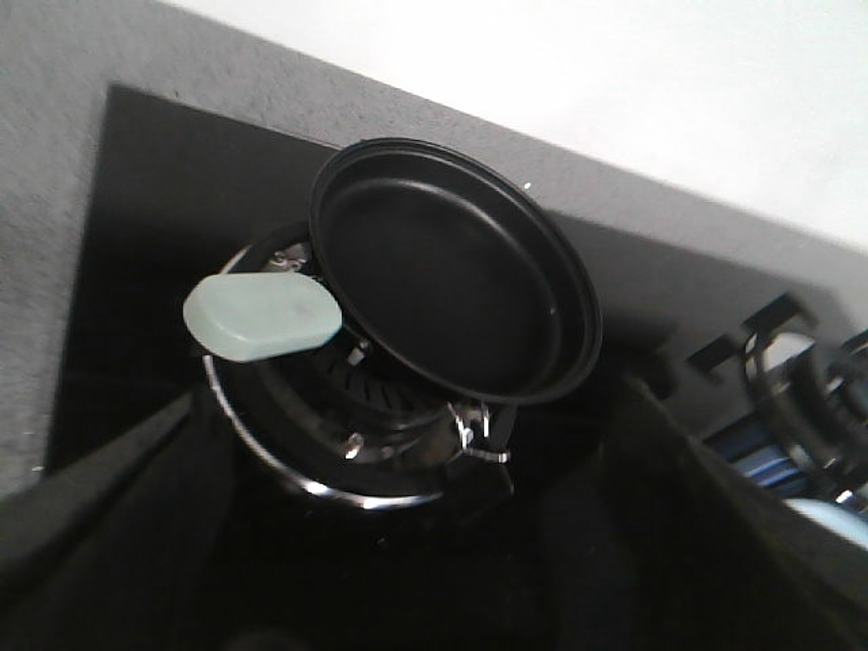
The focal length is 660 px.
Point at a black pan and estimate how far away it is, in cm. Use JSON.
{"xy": [448, 265], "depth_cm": 36.8}
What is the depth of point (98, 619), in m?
0.072
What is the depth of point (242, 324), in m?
0.222
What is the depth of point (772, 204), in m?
0.786
